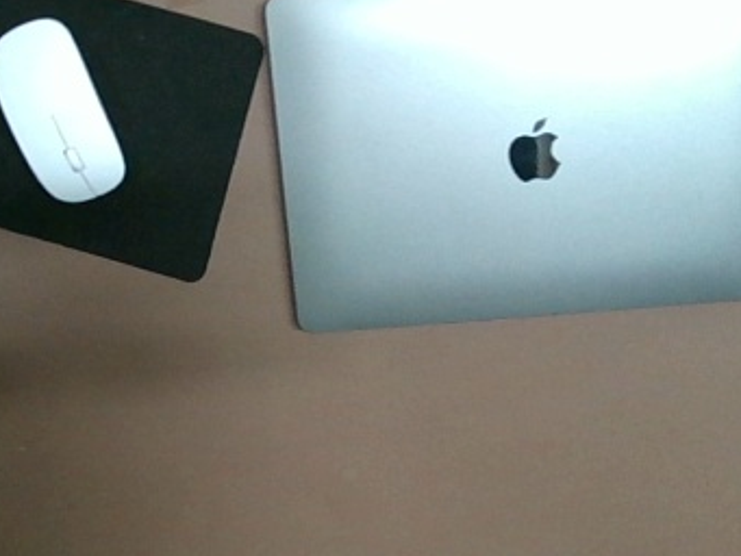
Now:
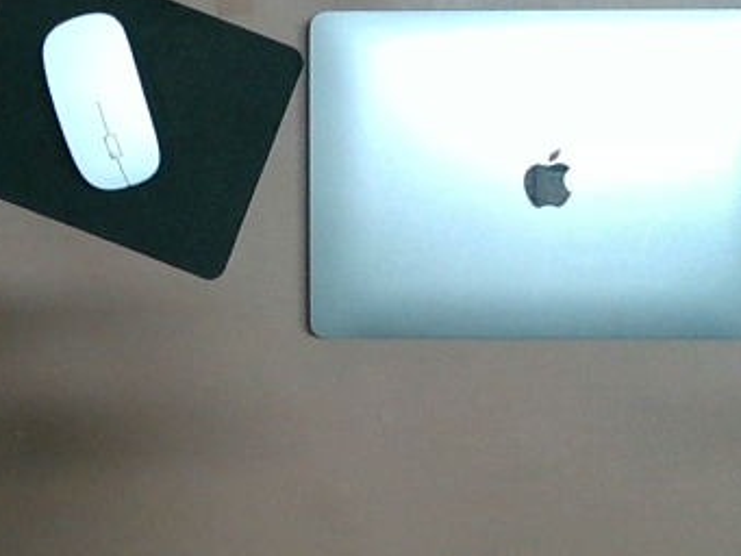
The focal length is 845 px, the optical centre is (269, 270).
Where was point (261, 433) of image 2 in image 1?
[260, 429]
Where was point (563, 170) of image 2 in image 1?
[550, 139]
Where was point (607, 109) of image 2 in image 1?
[594, 69]
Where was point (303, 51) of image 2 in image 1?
[261, 36]
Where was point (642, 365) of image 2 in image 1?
[647, 333]
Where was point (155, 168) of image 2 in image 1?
[121, 176]
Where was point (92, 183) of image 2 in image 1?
[58, 197]
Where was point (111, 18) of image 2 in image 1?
[56, 23]
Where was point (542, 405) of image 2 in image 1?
[545, 380]
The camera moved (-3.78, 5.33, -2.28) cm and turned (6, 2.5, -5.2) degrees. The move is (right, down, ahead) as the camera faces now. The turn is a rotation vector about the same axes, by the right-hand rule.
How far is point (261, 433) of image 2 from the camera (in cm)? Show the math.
In image 1: (260, 429)
Lens distortion: small
With the camera's turn undone = (260, 429) rotated by (-6, -2.5, 5.2) degrees = (204, 520)
Shift in y = 520 − 433 = 87 px
Pixels from centre = 520 − 270 = 250 px
Depth = (focal length × move down − pixels from centre × move ahead) ÷ shift = (845 × 5.33 − 250 × (-2.28)) ÷ 87 = (4503.85 − (-570)) ÷ 87 = 5073.85 ÷ 87 = 58.3 cm
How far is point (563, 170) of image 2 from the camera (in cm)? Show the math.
In image 1: (550, 139)
Lens distortion: small
With the camera's turn undone = (550, 139) rotated by (-6, -2.5, 5.2) degrees = (514, 253)
Shift in y = 253 − 170 = 83 px
Pixels from centre = 253 − 270 = -17 px
Depth = (focal length × move down − pixels from centre × move ahead) ÷ shift = (845 × 5.33 − (-17) × (-2.28)) ÷ 83 = (4503.85 − 38.76) ÷ 83 = 4465.09 ÷ 83 = 53.8 cm
